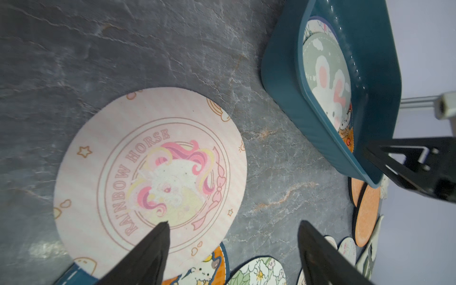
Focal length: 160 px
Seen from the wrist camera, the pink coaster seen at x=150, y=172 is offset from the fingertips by 7.5cm to the left.
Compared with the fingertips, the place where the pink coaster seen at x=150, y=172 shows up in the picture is higher.
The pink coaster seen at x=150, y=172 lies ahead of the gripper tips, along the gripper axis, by 5.9cm.
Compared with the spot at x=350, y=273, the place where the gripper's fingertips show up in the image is higher.
